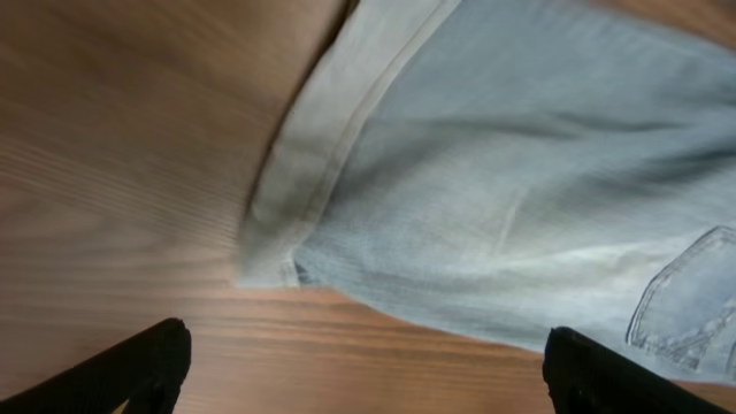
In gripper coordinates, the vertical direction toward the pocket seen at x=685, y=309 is down.
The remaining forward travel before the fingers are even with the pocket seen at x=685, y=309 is 19 cm.
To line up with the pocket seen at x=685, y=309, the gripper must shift right.
